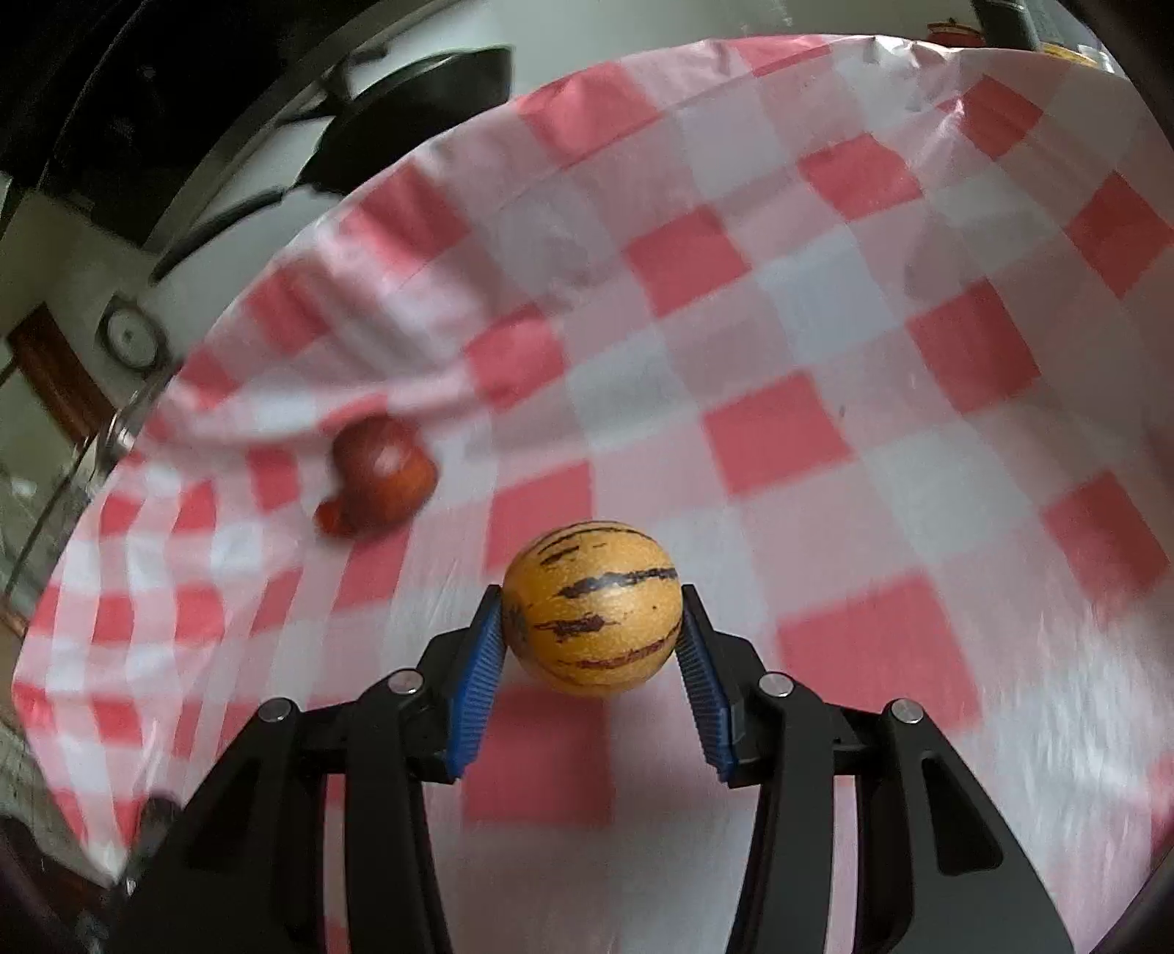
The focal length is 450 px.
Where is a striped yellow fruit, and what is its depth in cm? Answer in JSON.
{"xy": [593, 594], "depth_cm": 9.2}
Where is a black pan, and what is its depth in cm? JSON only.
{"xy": [360, 153], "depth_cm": 32.7}
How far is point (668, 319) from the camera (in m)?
0.216
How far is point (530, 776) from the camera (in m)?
0.126
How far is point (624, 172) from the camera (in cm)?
18.3
